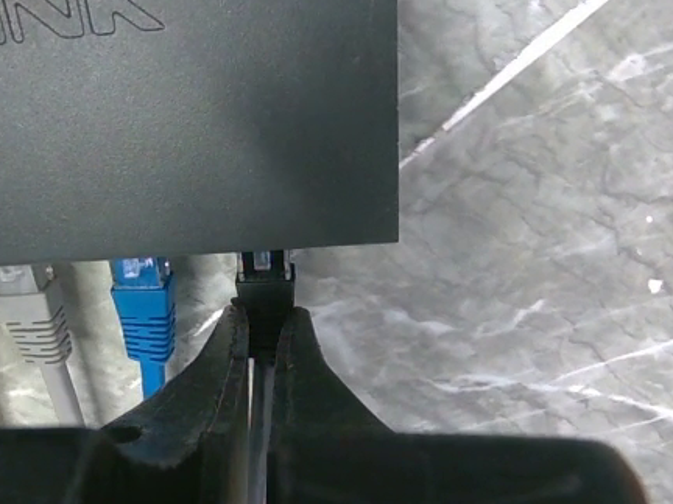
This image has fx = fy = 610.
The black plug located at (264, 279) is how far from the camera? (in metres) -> 0.132 meters
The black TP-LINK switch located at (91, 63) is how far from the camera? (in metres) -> 0.105 meters
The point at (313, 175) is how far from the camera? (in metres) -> 0.117 meters
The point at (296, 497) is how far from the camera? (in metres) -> 0.032 meters
